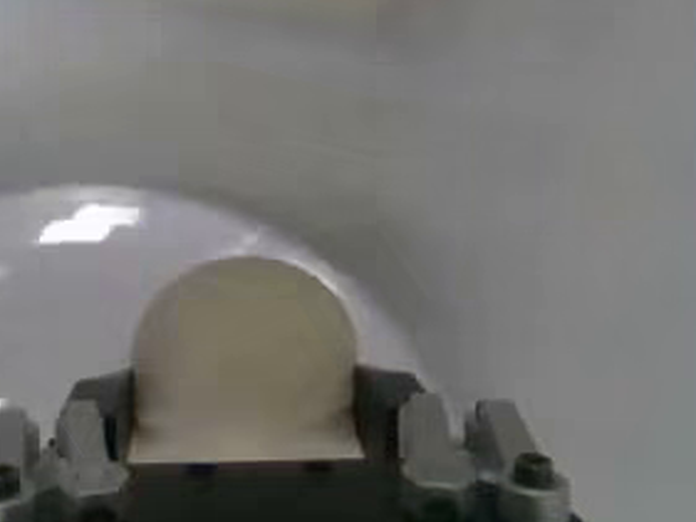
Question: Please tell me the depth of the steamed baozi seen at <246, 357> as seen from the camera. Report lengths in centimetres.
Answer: Roughly 22.9 centimetres.

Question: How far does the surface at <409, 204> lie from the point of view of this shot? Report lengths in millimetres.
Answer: It's roughly 387 millimetres from the lens.

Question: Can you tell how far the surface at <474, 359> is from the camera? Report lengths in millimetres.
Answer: The depth is 390 millimetres.

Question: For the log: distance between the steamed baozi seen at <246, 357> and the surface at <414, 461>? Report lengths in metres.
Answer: 0.072 metres

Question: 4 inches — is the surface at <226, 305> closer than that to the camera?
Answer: no

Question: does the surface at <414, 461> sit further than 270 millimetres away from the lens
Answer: no

